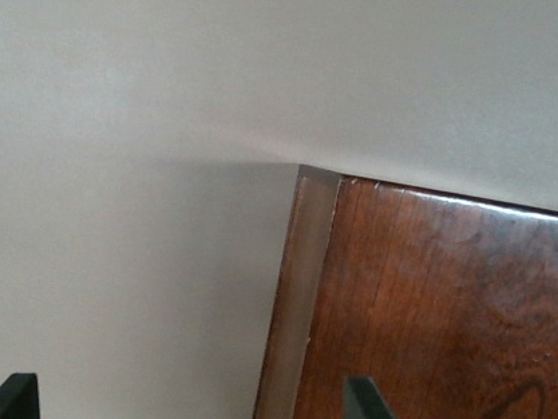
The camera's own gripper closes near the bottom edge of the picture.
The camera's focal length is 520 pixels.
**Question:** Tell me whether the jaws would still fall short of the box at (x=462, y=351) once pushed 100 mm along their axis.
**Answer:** Yes

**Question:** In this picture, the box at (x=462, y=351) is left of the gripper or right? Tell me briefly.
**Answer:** Confirmed: right.

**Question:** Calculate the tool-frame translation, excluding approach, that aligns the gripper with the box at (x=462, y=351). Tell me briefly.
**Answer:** Move 172 mm to the right and 51 mm down.

